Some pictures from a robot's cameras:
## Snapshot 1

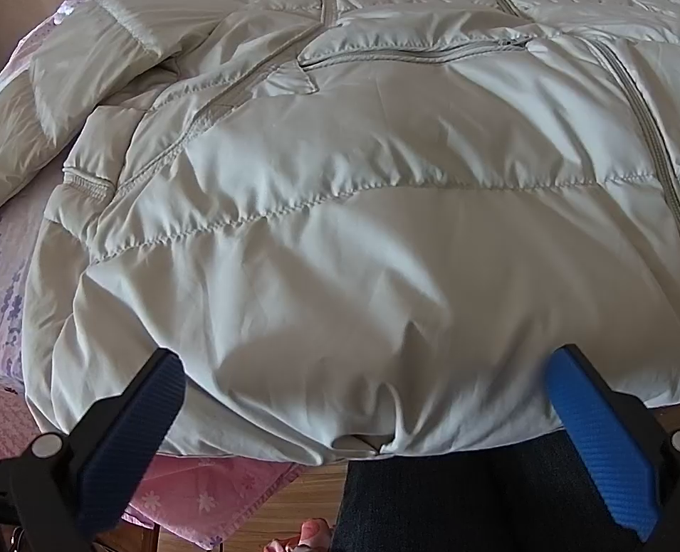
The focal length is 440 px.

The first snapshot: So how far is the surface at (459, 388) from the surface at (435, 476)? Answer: 28.6 centimeters
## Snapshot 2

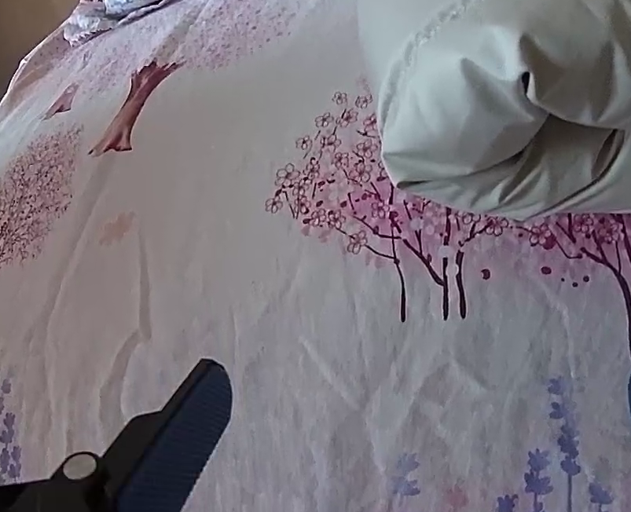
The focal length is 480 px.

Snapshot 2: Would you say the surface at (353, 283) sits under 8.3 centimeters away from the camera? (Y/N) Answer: N
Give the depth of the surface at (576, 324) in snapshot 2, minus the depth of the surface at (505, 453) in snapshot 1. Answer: -20.3 centimeters
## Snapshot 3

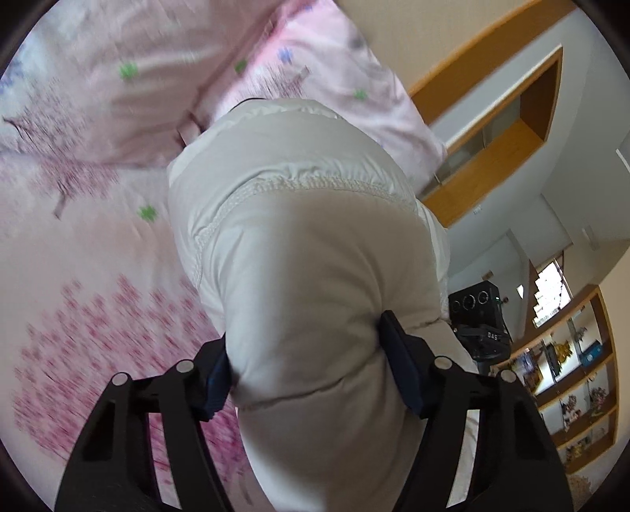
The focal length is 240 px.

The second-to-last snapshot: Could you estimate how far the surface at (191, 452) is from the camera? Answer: 9.6 centimeters
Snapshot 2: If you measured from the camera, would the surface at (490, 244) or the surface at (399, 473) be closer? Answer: the surface at (399, 473)
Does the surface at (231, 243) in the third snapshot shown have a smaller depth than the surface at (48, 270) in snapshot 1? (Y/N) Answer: Y
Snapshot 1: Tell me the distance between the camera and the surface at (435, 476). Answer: 36.4 centimeters
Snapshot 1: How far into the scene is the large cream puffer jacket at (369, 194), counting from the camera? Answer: 16.1 centimeters
